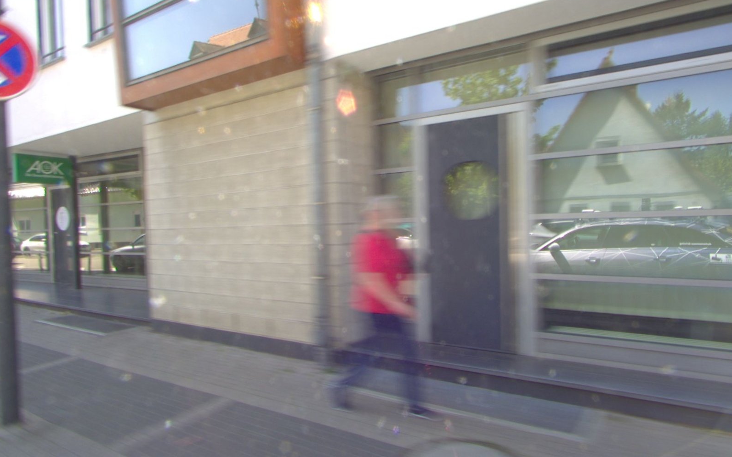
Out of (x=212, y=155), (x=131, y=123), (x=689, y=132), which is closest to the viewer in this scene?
(x=689, y=132)

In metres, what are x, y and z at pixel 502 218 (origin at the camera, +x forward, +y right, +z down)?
(4.21, 1.29, -0.09)

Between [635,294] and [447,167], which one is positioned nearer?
[635,294]

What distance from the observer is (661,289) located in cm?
373

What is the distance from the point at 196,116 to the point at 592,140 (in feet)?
15.1

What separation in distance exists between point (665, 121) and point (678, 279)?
1272 millimetres

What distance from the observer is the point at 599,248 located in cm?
398

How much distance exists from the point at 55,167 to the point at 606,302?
35.1ft

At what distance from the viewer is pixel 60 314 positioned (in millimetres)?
7723

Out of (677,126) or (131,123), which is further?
(131,123)

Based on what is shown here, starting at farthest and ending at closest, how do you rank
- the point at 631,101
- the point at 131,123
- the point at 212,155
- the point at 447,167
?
1. the point at 131,123
2. the point at 212,155
3. the point at 447,167
4. the point at 631,101

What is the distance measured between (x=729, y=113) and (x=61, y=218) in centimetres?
1280

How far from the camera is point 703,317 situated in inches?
140

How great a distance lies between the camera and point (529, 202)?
4.08 metres

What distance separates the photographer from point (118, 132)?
8009 millimetres

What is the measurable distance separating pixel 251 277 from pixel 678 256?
4.27m

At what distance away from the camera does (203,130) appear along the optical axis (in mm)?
5738

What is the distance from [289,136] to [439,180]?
5.48 ft

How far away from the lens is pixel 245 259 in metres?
5.36

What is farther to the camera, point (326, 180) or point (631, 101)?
point (326, 180)

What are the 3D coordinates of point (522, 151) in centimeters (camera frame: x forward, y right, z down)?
(405, 142, -67)

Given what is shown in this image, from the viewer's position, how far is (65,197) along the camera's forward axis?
11.0 metres

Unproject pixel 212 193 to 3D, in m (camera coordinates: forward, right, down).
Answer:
(5.65, -1.89, -0.42)
